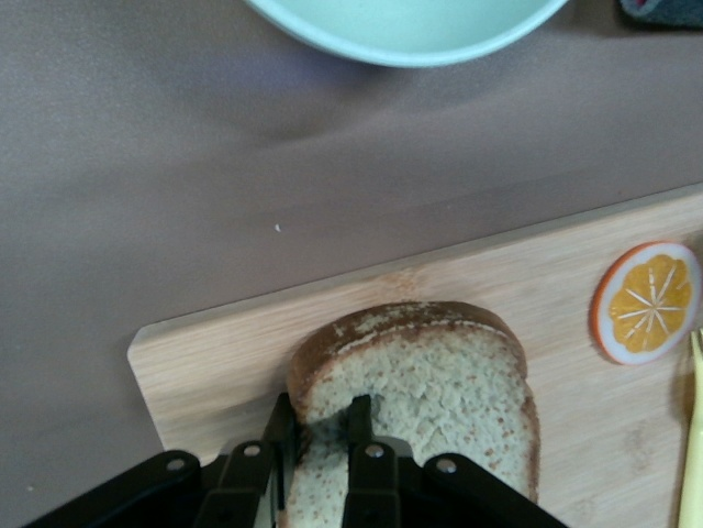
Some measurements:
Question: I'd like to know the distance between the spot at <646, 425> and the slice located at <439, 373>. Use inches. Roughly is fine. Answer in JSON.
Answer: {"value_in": 6}

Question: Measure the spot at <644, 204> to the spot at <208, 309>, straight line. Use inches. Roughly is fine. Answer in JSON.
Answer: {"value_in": 7}

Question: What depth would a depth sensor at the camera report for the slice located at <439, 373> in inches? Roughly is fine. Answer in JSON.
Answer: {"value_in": 6}

